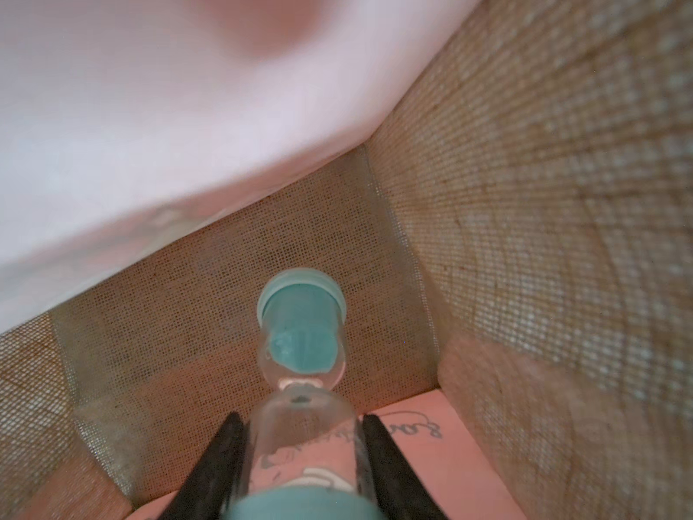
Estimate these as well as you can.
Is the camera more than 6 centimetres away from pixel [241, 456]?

Yep.

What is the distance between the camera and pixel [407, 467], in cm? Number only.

7.2

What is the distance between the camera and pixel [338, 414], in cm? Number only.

8.1

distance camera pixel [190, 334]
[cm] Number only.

18.4

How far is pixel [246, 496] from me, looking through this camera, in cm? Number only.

6.1

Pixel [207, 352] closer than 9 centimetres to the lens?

Nope.

